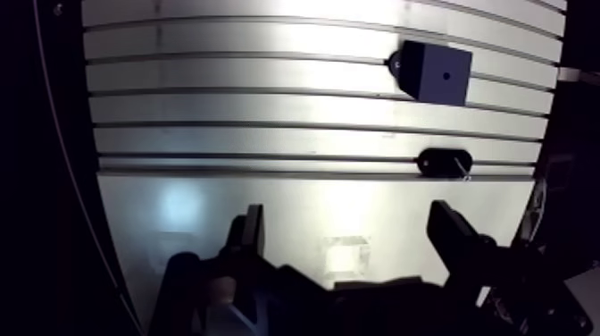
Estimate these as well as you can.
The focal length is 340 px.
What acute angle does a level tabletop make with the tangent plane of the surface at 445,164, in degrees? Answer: 24 deg
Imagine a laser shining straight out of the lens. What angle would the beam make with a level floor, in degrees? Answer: 67 deg
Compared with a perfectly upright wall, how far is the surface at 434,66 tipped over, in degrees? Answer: 88 deg
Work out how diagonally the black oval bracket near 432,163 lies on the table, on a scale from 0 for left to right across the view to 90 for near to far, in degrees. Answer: 1 deg
